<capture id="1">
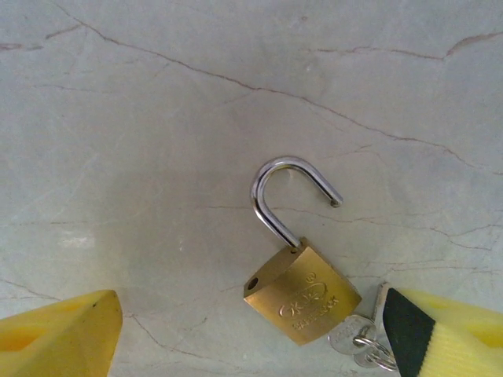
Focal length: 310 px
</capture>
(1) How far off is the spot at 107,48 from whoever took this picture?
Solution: 0.08 metres
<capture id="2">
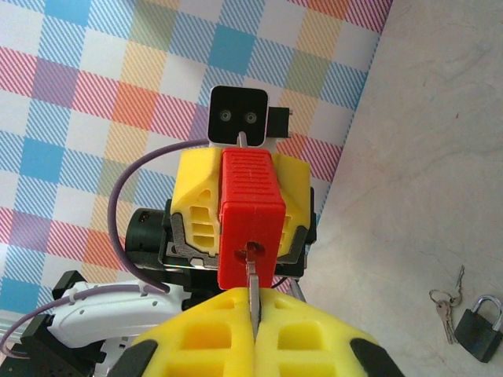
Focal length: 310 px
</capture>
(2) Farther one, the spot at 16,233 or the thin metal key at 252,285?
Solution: The spot at 16,233
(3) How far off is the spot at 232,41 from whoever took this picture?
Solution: 0.67 metres
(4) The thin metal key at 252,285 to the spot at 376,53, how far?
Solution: 0.68 metres
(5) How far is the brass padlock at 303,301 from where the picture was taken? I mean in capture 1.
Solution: 0.09 metres
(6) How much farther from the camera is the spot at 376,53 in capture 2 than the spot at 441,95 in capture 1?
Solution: 0.55 metres
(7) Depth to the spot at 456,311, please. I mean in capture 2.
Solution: 0.29 metres
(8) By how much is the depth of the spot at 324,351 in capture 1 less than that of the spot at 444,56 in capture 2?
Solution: 0.31 metres
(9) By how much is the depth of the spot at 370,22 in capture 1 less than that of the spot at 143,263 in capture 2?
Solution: 0.20 metres
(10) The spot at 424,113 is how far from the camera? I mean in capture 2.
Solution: 0.42 metres
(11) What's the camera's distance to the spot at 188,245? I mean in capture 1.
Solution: 0.09 metres
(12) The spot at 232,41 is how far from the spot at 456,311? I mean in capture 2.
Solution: 0.62 metres
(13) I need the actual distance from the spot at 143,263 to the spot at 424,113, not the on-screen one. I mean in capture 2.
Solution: 0.40 metres
